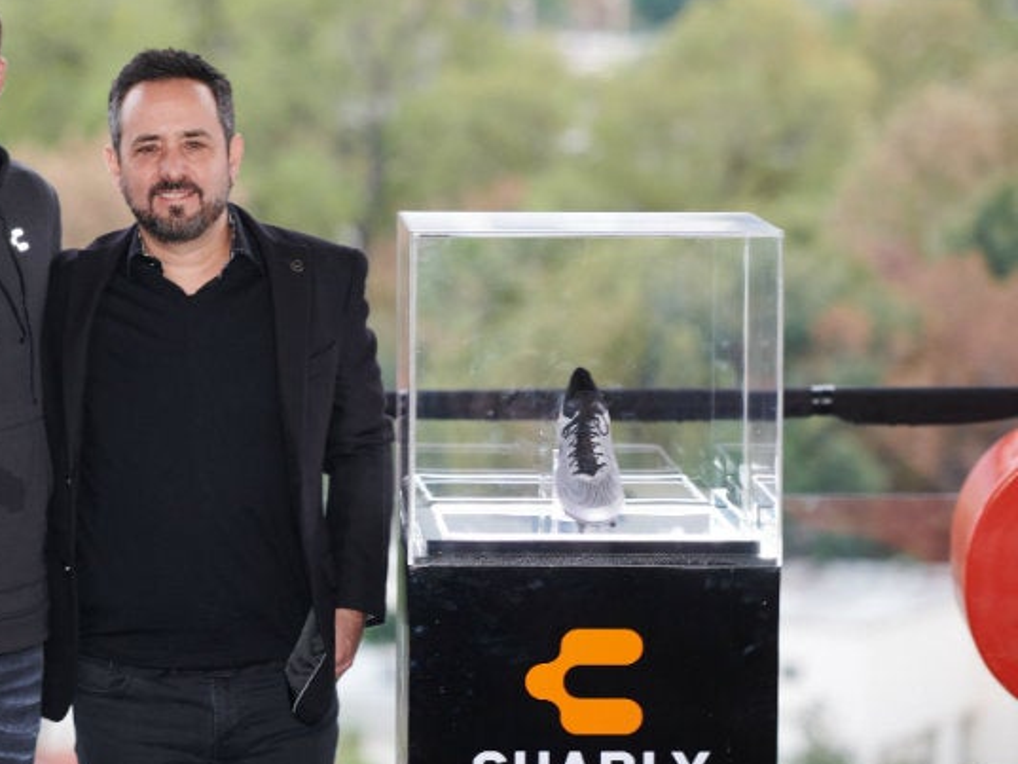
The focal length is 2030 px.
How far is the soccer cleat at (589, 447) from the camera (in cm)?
247.5
